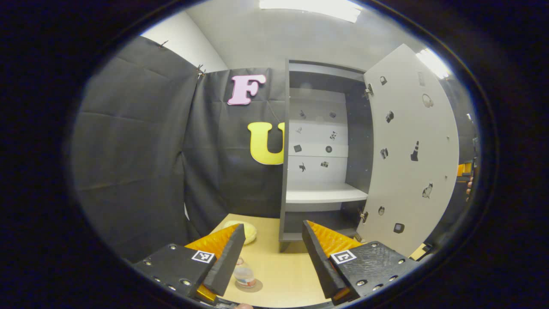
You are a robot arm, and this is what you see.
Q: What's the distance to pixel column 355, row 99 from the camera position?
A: 58.2 cm, roughly.
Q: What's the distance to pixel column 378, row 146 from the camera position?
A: 40.5 cm, roughly.
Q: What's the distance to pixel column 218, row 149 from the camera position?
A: 91.2 cm, roughly.
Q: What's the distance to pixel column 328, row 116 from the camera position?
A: 73.7 cm, roughly.
